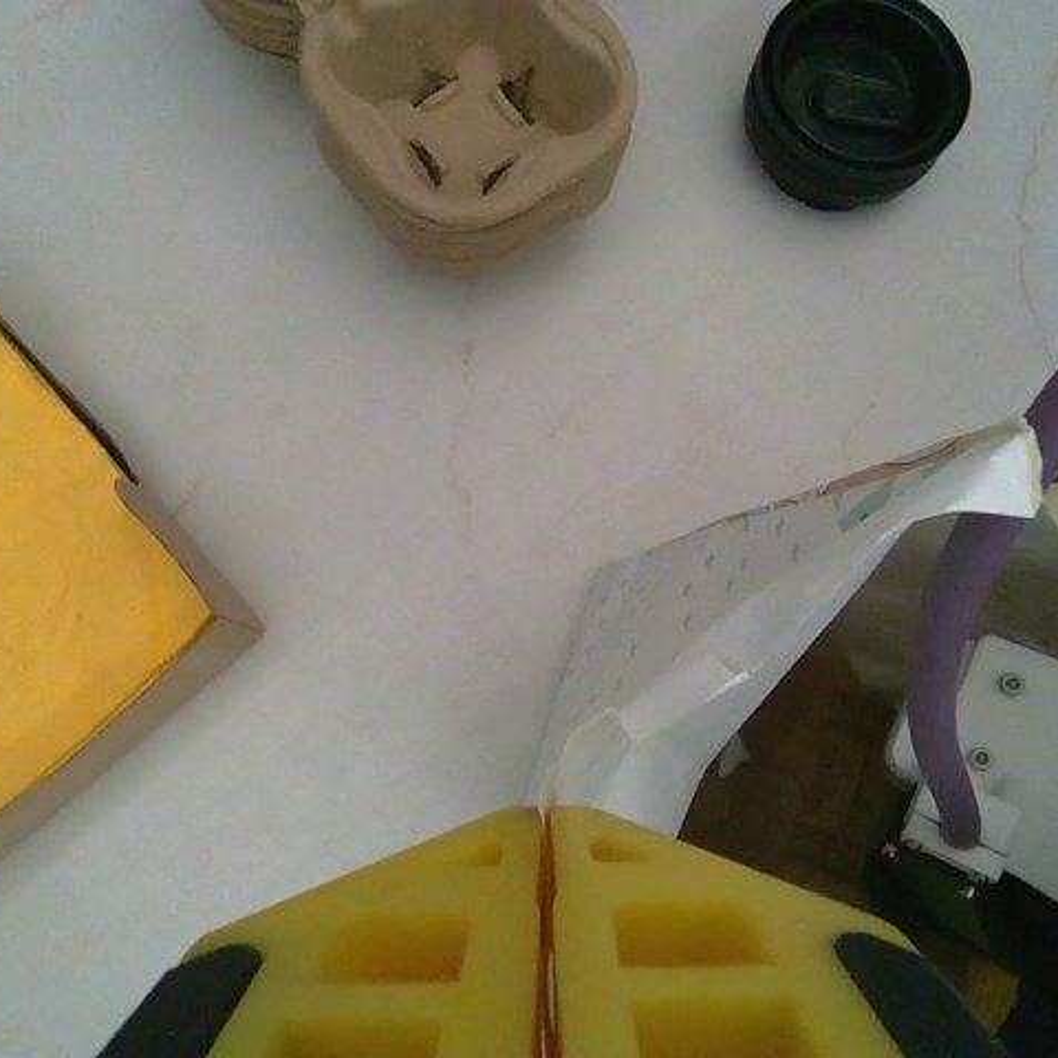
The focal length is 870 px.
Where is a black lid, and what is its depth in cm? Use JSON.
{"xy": [862, 82], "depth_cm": 37.8}
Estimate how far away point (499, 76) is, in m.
0.345
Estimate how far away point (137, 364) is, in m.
0.357
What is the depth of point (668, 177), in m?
0.389
